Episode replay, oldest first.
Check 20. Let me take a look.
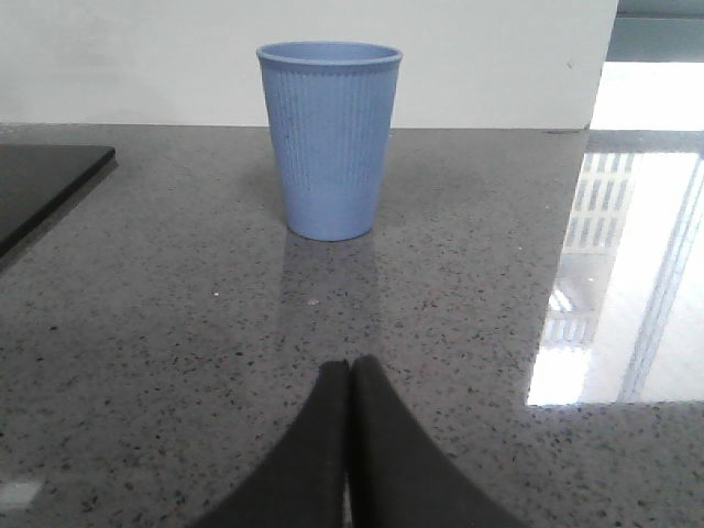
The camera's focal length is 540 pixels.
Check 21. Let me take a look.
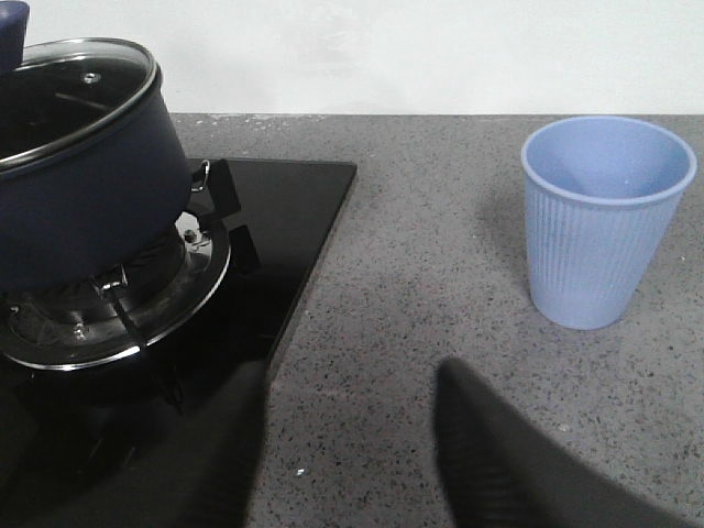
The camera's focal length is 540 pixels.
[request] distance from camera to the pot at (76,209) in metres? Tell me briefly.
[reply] Maybe 0.290 metres.
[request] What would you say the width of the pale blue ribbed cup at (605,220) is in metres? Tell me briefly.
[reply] About 0.075 metres across.
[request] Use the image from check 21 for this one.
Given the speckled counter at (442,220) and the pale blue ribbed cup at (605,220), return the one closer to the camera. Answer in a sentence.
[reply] It's the pale blue ribbed cup.
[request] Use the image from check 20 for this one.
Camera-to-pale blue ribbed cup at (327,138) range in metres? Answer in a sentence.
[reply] I'd say 0.291 metres.
